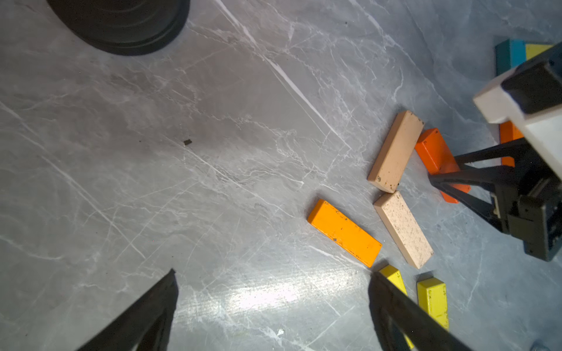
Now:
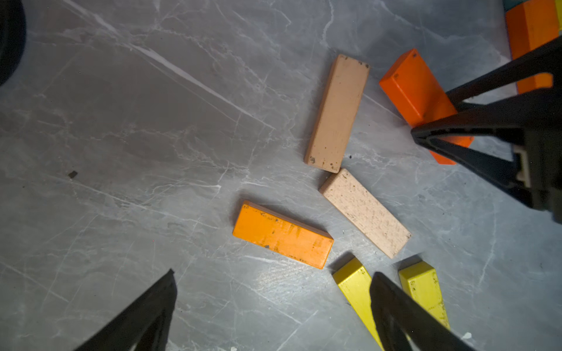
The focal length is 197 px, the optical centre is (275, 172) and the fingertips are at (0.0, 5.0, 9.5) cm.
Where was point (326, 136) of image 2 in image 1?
[390, 164]
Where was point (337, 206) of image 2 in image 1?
[389, 218]
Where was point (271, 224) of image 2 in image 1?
[341, 221]
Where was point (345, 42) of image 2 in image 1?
[407, 103]
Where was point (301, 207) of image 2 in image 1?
[358, 214]
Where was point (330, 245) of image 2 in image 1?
[379, 249]
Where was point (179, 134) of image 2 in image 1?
[282, 134]
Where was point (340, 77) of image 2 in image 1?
[406, 125]
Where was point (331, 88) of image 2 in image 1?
[399, 130]
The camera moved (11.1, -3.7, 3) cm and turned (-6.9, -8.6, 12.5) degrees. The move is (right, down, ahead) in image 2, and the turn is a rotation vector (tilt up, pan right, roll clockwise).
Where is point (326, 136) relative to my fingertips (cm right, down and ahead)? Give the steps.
Same point in image 1: (390, 164)
Lens distortion: small
With the camera's turn undone = (390, 164) rotated by (6.9, 8.6, -12.5) degrees = (429, 106)
Parallax in x = 429 - 326 = 103 px
Pixels from centre = 429 - 275 = 154 px
Depth = (focal length · move right - pixels from centre · move ahead) / parallax = (197 · 11.1 - 154 · 3) / 103 = (2186.7 - 462) / 103 = 1724.7 / 103 = 16.7 cm
Right of the camera ≈ 4.4 cm
Down from the camera ≈ -2.9 cm
Offset = (right, down, depth) - fingertips = (4.4, -2.9, 16.7) - (0.0, 5.0, 9.5) = (4.4, -7.9, 7.2) cm
Between the fingers? no
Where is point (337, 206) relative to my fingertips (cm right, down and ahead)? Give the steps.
Same point in image 1: (389, 218)
Lens distortion: small
With the camera's turn undone = (389, 218) rotated by (6.9, 8.6, -12.5) degrees = (436, 166)
Parallax in x = 436 - 337 = 99 px
Pixels from centre = 436 - 275 = 161 px
Depth = (focal length · move right - pixels from centre · move ahead) / parallax = (197 · 11.1 - 161 · 3) / 99 = (2186.7 - 483) / 99 = 1703.7 / 99 = 17.2 cm
Right of the camera ≈ 5.5 cm
Down from the camera ≈ 2.8 cm
Offset = (right, down, depth) - fingertips = (5.5, 2.8, 17.2) - (0.0, 5.0, 9.5) = (5.5, -2.2, 7.7) cm
Between the fingers? no
